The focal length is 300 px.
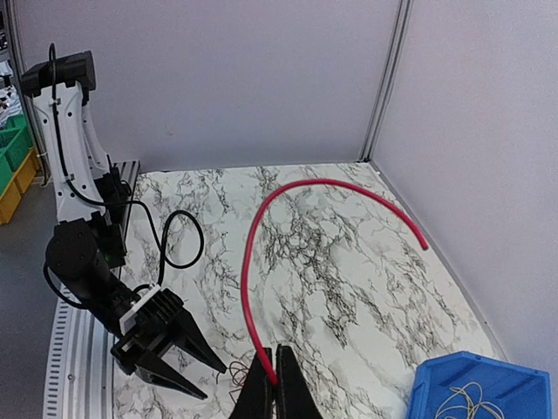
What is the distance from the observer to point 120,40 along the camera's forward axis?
59.0cm

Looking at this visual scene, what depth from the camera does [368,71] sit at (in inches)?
31.33

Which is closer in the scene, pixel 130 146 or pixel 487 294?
pixel 487 294

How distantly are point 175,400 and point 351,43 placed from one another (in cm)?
90.0

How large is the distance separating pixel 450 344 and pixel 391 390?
16.5 cm

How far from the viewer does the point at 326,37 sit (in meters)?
0.707

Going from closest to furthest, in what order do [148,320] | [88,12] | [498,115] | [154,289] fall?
[148,320]
[154,289]
[498,115]
[88,12]

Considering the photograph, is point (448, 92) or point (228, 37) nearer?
point (448, 92)

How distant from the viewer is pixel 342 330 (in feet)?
1.609

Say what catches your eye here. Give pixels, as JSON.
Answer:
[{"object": "red cable", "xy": [246, 262]}]

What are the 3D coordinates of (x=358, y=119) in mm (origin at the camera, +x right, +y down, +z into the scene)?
(277, -279, 902)

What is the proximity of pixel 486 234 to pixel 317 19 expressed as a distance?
654 mm

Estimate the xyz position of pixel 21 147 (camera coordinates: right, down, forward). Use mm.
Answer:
(-699, -168, 629)

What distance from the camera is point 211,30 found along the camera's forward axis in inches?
25.04

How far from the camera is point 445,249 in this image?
653 mm

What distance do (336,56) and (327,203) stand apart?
409mm

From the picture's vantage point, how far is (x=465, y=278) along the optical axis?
1.929ft

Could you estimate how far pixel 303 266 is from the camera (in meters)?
0.595
